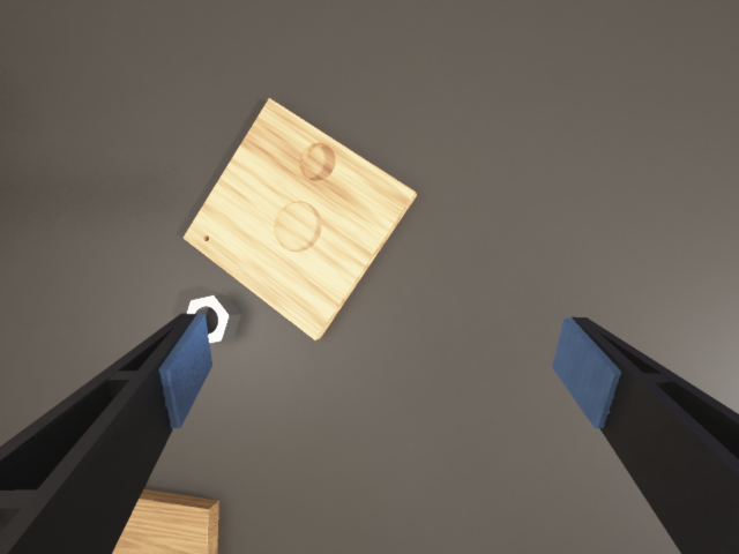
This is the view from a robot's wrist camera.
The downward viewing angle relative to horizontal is 77 degrees.
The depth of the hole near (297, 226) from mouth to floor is 0.2 inches.
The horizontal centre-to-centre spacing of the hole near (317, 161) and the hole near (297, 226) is 2.2 inches.
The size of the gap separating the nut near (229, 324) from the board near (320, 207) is 0.8 inches.
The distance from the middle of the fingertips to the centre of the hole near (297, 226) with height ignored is 5.3 inches.
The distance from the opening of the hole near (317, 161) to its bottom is 0.4 inches.
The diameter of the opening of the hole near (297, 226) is 1.7 inches.
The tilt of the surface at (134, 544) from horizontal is 0 degrees.
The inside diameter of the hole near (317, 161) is 1.3 inches.
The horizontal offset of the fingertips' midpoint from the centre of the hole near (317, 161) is 6.2 inches.
